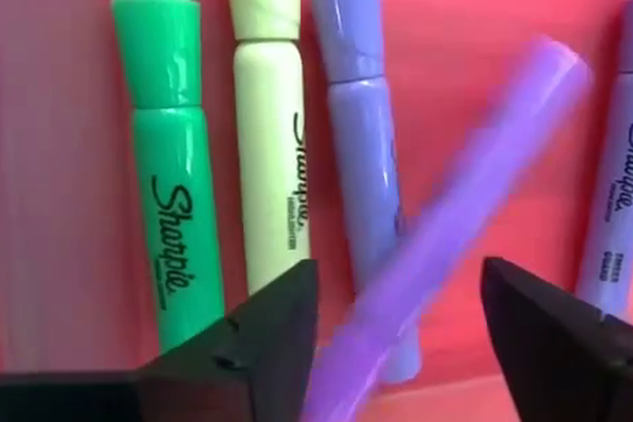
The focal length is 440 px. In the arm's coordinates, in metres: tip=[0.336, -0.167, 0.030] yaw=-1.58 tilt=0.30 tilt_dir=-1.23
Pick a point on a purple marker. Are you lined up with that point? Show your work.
Purple marker: at (465, 213)
Spot straight below the gripper: (399, 271)
Offset right in the picture ~ 0.018 m
Offset up in the picture ~ 0.014 m
Picture right, in the arm's axes = (cos(yaw), sin(yaw)) = (cos(-1.58), sin(-1.58)) = (-0.009, -1.000)
Picture up, in the arm's axes = (-sin(yaw), cos(yaw)) = (1.000, -0.009)
Move = offset right * picture right + offset up * picture up = 0.018 * (-0.009, -1.000) + 0.014 * (1.000, -0.009) = (0.014, -0.018) m
Target = tip + move = (0.336, -0.167) + (0.014, -0.018) = (0.350, -0.185) m
Length of the move = sqrt(0.014**2 + (-0.018)**2) = 0.023 m
Lined up (within 0.02 m)? 0.023 >= 0.02, so no
